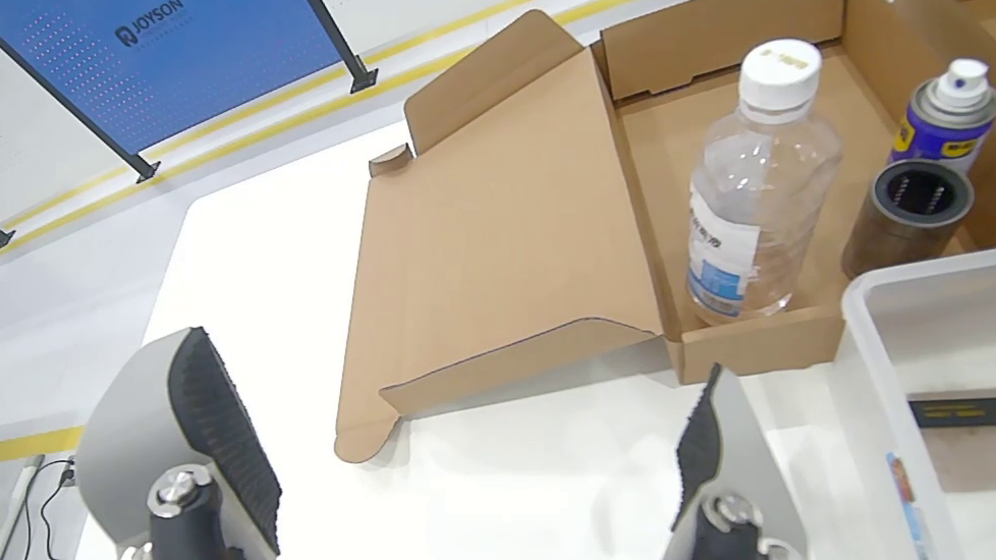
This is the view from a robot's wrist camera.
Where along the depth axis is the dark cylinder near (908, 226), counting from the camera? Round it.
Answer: 26 centimeters
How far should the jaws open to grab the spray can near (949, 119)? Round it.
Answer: 4 centimeters
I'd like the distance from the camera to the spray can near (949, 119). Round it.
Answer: 25 centimeters
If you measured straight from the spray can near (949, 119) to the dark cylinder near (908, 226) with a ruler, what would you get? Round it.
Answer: 6 centimeters
